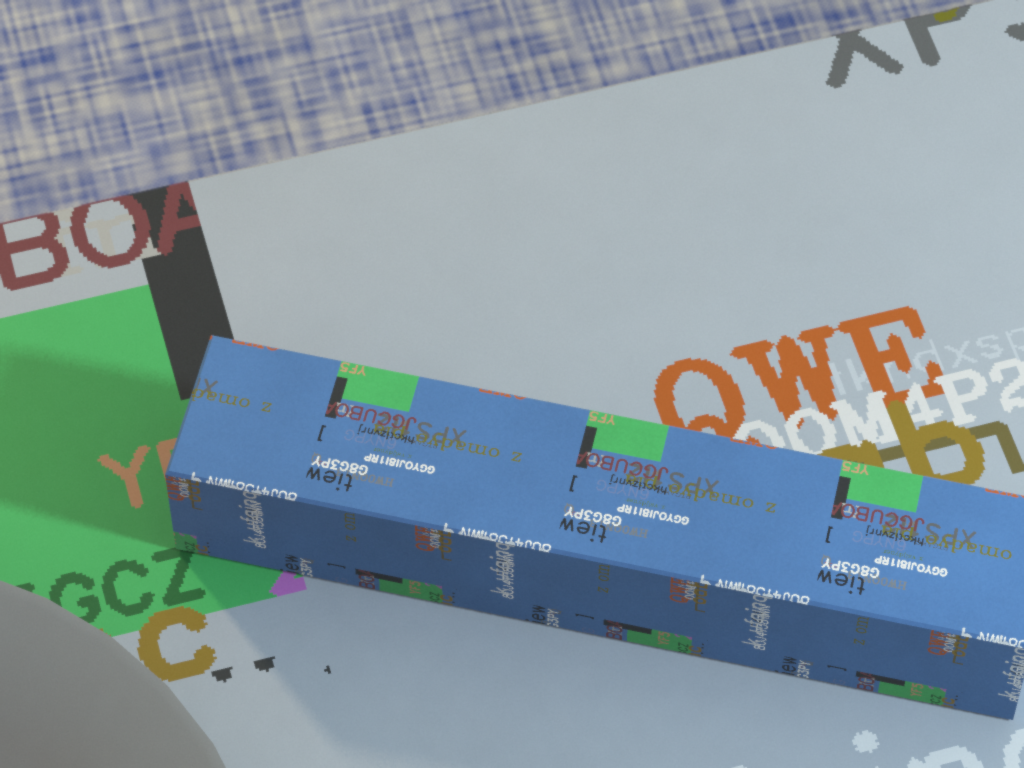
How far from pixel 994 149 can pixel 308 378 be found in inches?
7.96

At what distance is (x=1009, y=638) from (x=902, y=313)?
12.0 cm

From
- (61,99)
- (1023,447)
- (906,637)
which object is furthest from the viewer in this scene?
(61,99)

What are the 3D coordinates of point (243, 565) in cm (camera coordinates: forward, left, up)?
(89.2, 6.5, -4.4)

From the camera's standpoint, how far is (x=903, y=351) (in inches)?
36.45

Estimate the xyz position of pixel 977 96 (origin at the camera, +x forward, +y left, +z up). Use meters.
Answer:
(0.969, -0.123, 0.076)

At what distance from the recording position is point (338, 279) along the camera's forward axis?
3.074 feet

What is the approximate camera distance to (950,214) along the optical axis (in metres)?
0.949

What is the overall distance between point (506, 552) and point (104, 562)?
0.104 metres

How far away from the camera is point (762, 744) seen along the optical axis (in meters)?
0.866

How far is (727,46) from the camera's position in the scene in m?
1.834

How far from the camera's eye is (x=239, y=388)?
0.876 m

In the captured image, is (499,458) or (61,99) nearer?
(499,458)

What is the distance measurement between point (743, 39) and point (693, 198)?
897 mm

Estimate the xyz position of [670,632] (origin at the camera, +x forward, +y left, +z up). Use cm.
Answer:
(87.1, -3.8, -5.9)

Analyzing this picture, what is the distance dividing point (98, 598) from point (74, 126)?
944 millimetres

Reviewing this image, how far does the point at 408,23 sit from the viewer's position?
1.842m

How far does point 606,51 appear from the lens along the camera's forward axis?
1832 millimetres

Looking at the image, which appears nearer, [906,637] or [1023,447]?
[906,637]

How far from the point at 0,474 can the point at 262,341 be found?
7.4cm

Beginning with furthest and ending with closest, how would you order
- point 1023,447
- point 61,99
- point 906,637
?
point 61,99, point 1023,447, point 906,637

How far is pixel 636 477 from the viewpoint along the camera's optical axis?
0.863 meters

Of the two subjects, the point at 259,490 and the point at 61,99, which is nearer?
the point at 259,490
